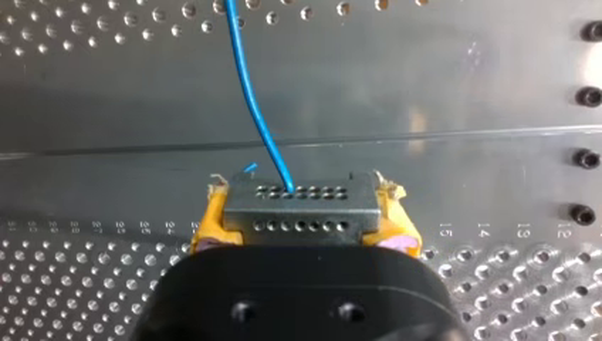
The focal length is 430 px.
The depth of the spot at (443, 237) is 11 inches.
Of the two, the spot at (577, 266) and the spot at (112, 296), the farther is the spot at (112, 296).
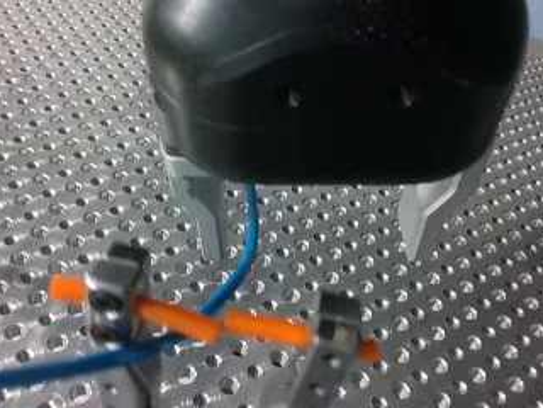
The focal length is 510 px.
The depth of the spot at (241, 390) is 9 inches.
Of the two, the spot at (70, 24) and the spot at (274, 359), the farther is the spot at (70, 24).
